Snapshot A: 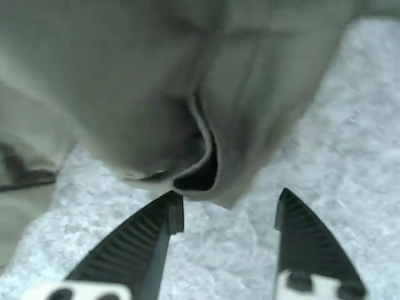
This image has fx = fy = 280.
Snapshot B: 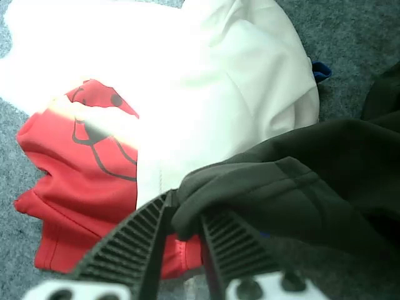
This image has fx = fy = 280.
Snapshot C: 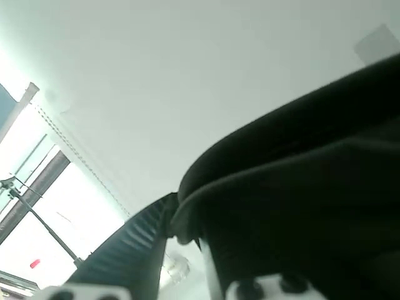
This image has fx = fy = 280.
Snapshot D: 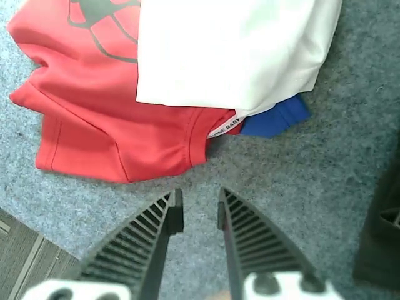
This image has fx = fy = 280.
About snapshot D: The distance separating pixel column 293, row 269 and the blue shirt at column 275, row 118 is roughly 157 mm.
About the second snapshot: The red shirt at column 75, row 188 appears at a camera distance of 222 mm.
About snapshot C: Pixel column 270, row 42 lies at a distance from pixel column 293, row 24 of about 56 mm.
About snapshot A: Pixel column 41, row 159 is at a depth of 143 mm.
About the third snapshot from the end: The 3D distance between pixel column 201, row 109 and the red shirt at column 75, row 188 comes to 120 mm.
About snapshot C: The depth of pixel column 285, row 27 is 573 mm.
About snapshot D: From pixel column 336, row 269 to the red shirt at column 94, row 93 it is 234 mm.
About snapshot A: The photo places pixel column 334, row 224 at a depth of 177 mm.
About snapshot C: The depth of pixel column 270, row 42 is 583 mm.
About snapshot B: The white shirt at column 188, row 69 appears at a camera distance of 193 mm.
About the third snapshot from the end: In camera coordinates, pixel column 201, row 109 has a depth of 184 mm.
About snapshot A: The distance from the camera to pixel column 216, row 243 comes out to 182 mm.
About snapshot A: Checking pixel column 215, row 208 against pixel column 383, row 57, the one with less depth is pixel column 383, row 57.
